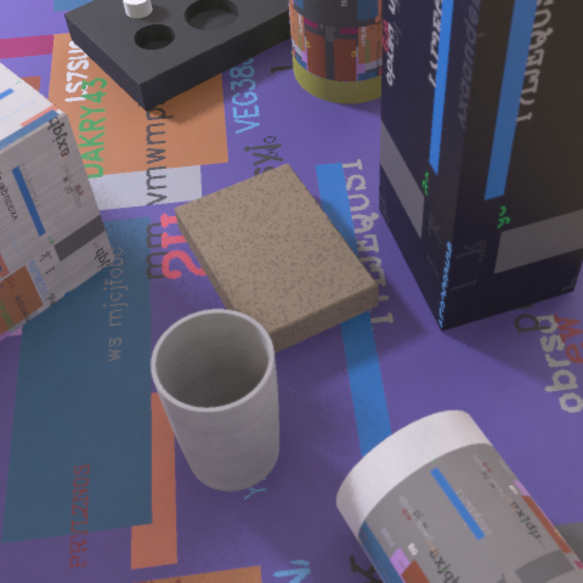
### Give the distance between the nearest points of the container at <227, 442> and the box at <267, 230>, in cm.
2

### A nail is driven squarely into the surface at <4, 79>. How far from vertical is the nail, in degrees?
0

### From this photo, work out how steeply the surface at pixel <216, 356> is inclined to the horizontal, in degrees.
88

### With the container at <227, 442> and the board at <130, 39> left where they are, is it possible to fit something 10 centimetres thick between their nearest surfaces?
yes

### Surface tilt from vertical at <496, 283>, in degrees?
0

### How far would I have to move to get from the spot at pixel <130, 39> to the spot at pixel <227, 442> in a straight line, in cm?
27

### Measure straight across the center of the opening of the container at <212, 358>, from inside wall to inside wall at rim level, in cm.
4

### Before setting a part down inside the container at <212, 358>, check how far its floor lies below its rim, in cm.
6

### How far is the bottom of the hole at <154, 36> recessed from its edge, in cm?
1

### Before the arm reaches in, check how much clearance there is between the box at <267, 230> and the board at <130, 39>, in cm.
9

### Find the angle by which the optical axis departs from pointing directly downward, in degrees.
38

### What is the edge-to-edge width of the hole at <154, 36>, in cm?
2

